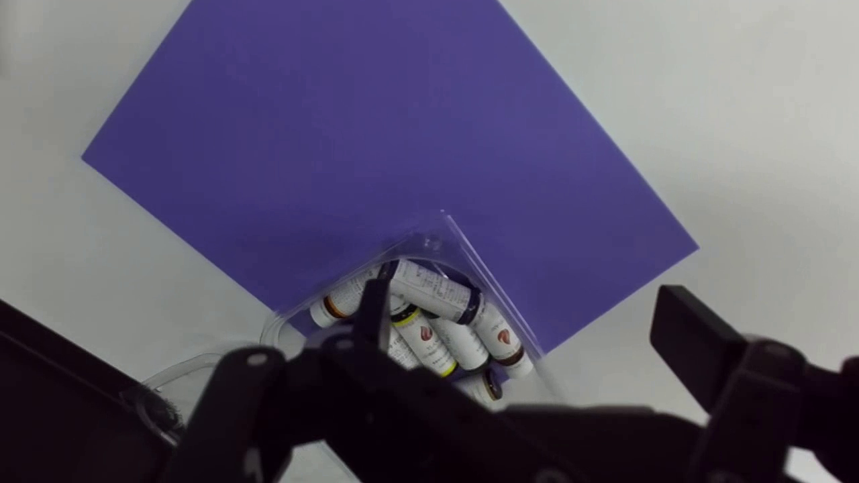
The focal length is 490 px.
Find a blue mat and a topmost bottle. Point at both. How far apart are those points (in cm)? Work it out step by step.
Blue mat: pixel (402, 120), depth: about 30.1 cm
Topmost bottle: pixel (432, 288), depth: about 30.1 cm
Difference across the image: about 10.5 cm
Depth difference = 30.1 - 30.1 = 0.0 cm
Total distance = sqrt(difference across the image^2 + depth difference^2) = sqrt(10.5^2 + 0.0^2) = 10.5 cm
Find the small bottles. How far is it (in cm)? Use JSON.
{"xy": [427, 341], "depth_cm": 34.6}
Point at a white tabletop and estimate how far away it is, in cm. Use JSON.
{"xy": [758, 134], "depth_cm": 29.5}
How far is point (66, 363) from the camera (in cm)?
39.0
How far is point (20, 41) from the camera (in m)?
0.295
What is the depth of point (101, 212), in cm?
34.3
